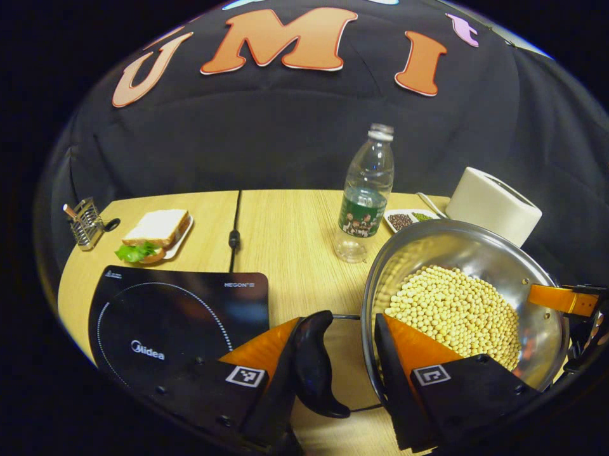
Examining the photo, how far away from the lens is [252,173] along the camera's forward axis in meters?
0.47

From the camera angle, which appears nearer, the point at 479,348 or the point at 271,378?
the point at 271,378

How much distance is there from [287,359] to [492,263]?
0.23m

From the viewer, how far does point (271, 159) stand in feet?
1.50

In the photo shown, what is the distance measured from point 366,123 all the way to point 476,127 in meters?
0.41

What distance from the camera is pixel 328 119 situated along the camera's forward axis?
1.336 feet

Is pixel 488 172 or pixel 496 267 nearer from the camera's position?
pixel 496 267

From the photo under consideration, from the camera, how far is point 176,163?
0.42 meters

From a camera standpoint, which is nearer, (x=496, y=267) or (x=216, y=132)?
(x=496, y=267)

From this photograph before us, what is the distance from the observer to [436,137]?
1.443 ft

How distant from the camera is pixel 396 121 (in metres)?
0.41

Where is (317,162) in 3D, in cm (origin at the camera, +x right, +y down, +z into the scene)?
(2.8, -18.3, 47.4)

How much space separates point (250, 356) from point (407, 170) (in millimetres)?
595

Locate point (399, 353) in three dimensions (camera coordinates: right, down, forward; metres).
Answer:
(0.043, 0.070, 0.073)

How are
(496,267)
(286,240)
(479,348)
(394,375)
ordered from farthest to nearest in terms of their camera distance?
(286,240)
(496,267)
(479,348)
(394,375)

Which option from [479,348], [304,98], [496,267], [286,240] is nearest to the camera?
[479,348]

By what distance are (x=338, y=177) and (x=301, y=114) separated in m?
0.21

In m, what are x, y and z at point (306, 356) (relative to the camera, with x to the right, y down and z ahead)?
(-0.002, 0.078, 0.089)

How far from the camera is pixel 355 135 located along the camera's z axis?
1.432ft

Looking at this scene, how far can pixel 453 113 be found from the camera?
1.259 ft

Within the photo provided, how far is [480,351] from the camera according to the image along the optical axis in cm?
9.3

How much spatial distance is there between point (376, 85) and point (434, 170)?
0.34 m

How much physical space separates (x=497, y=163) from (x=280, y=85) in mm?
807
